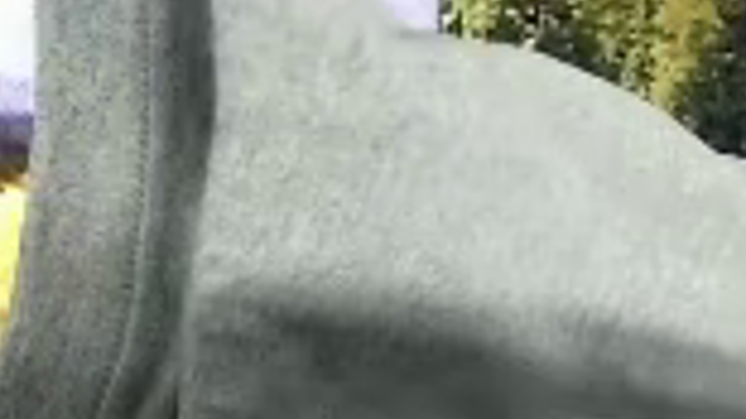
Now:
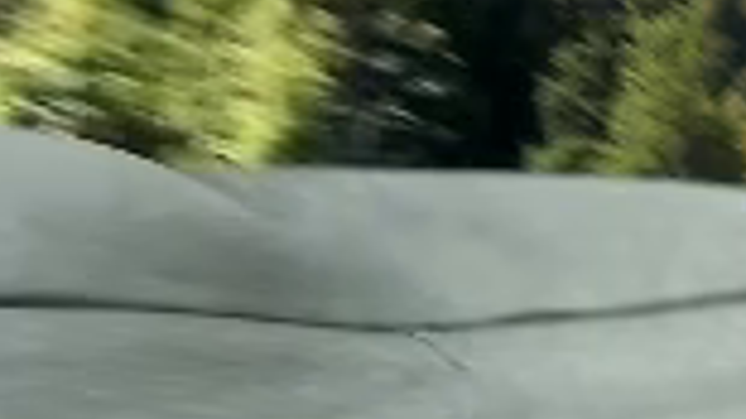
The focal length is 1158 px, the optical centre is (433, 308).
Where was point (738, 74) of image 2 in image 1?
out of view
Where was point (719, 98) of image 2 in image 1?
out of view
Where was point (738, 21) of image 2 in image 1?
out of view
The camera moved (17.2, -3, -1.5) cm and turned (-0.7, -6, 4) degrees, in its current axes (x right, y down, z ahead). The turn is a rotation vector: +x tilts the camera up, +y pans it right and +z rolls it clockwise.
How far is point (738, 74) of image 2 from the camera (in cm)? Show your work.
In image 1: out of view, so can't triangulate
Depth: about 49.2 cm
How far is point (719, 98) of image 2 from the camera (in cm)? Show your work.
In image 1: out of view, so can't triangulate
Depth: about 48.8 cm
